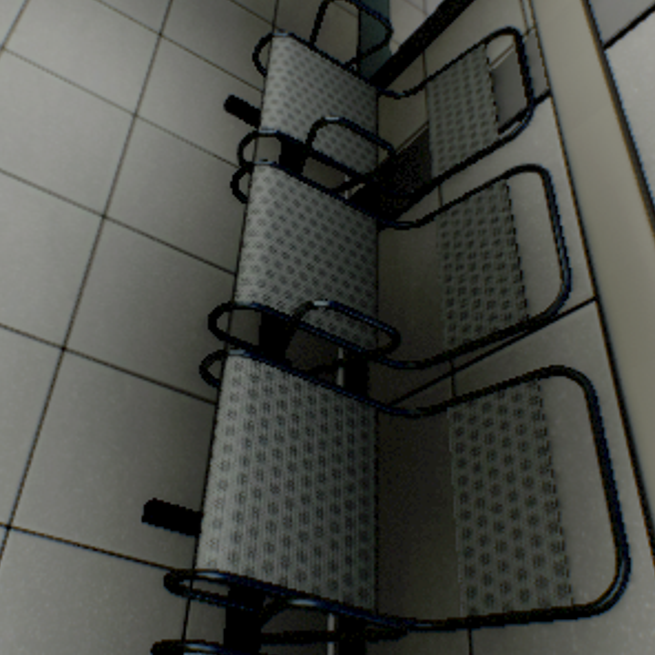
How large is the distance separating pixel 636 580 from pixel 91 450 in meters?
1.29

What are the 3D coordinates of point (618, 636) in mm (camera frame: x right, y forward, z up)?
(542, 1475, -581)

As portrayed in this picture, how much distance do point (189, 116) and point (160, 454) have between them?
53.3 inches

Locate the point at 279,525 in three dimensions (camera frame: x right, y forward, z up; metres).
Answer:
(-0.11, 1.59, -0.43)

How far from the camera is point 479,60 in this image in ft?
8.03

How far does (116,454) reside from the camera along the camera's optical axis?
6.28ft

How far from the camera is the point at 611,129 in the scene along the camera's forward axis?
1.88 m

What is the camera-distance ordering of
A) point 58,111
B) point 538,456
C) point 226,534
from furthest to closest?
point 58,111 > point 538,456 > point 226,534

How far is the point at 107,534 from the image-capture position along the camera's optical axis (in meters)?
1.81

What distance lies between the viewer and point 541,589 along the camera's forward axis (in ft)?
5.04

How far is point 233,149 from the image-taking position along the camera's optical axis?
2.72 m

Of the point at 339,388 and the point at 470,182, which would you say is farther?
the point at 470,182

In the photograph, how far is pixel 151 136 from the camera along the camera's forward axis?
2.49m

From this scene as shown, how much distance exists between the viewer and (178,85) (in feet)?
8.84

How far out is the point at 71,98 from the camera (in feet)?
7.67

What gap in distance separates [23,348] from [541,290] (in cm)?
141

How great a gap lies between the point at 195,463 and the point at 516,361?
934mm

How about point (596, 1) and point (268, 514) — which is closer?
point (268, 514)

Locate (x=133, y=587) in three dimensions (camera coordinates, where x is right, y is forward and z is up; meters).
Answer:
(-0.50, 1.80, -0.65)

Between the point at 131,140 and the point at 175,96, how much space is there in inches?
13.8

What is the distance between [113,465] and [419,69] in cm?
206

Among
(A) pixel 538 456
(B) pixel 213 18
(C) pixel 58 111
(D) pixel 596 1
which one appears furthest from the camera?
(B) pixel 213 18

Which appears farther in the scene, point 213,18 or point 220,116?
point 213,18
